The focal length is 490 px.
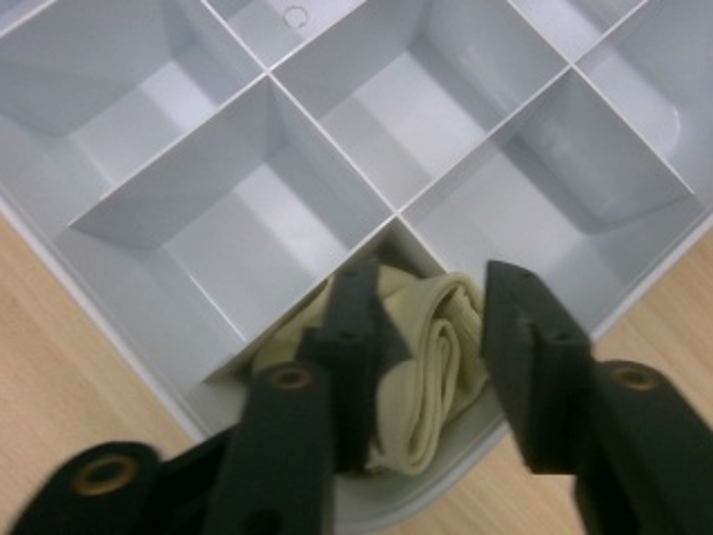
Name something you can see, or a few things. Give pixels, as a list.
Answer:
- pale cloth [422,373]

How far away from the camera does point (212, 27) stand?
0.170m

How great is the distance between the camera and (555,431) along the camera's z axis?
0.236 feet

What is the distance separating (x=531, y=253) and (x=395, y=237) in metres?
0.074

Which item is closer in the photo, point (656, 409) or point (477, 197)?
point (656, 409)

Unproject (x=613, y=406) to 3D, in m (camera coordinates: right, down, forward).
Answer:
(0.033, 0.018, 0.060)

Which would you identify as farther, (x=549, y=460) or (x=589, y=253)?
(x=589, y=253)

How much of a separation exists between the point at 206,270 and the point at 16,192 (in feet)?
0.247

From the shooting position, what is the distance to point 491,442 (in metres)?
0.117

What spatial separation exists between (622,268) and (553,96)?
67mm

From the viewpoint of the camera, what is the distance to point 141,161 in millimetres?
208

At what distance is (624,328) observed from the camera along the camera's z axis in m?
0.200

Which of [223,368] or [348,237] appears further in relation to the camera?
[348,237]

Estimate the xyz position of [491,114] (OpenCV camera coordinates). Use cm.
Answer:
(5.9, -6.7, 20.8)

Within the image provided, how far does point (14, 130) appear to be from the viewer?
17.6 centimetres

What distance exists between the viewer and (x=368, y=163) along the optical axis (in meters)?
0.207

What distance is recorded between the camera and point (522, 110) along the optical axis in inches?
6.26

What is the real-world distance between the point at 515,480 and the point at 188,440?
131mm
